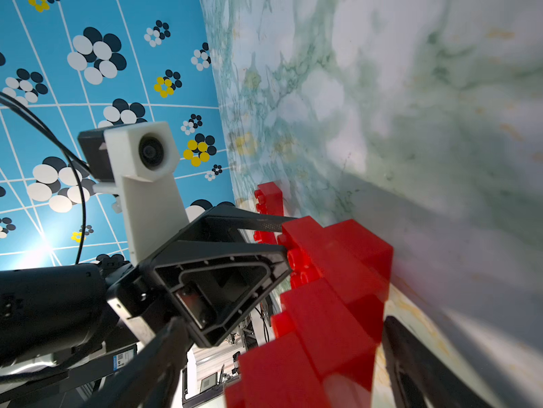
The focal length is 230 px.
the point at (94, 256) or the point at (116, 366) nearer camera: point at (116, 366)
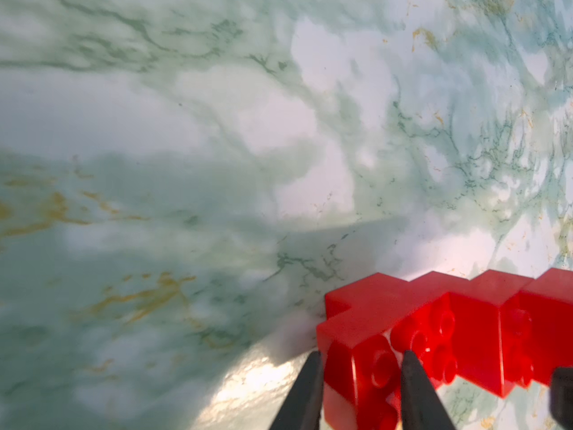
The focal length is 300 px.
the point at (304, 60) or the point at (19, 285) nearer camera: point at (19, 285)
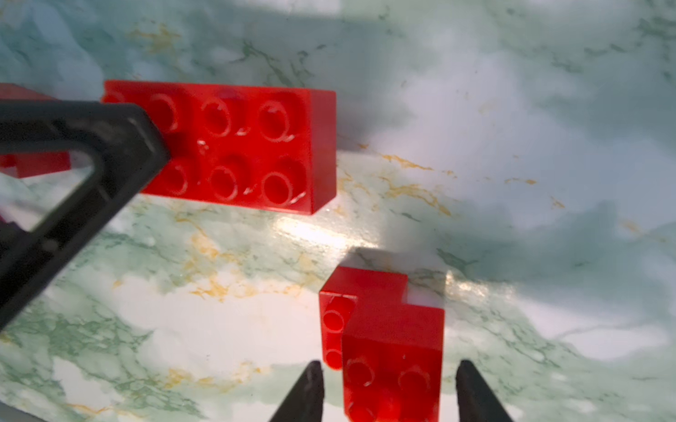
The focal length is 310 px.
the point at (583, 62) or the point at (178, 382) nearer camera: point at (583, 62)
